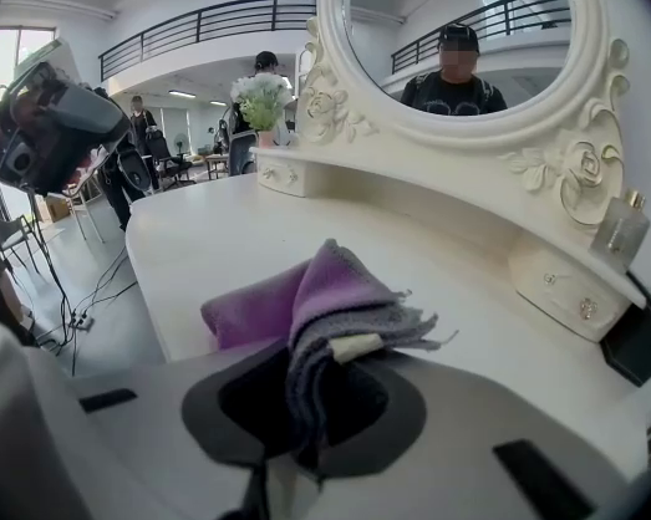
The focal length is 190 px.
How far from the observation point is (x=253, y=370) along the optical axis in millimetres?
67

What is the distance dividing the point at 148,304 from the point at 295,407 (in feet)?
0.50

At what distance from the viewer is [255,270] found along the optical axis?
0.18 meters

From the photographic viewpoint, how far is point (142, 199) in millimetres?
317

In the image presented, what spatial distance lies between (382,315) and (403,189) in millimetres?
323

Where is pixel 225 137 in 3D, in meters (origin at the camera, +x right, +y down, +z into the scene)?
(-1.515, -1.893, 2.317)

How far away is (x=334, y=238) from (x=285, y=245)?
6.7 centimetres

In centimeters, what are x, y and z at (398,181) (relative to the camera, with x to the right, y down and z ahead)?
(14.4, -15.0, 33.5)

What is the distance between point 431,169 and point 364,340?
328 millimetres

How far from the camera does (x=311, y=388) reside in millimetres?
82

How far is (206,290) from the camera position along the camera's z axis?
5.97 inches

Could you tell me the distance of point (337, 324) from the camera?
0.270 feet

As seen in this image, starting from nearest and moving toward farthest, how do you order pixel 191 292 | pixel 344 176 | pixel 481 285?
pixel 191 292 < pixel 481 285 < pixel 344 176

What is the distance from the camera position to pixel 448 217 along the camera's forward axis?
0.30 m

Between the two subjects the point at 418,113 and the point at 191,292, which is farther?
the point at 418,113

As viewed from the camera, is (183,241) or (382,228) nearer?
(183,241)

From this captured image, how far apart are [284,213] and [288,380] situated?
0.26 metres

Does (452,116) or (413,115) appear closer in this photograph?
(452,116)

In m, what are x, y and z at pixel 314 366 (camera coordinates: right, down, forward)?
(-0.004, 0.048, 0.080)

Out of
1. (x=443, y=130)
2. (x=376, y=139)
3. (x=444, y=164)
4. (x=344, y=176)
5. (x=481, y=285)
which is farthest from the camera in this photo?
(x=344, y=176)

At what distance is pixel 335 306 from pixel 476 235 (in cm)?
32.8

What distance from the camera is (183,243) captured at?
0.20 metres

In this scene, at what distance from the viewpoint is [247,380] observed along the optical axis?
0.06 meters
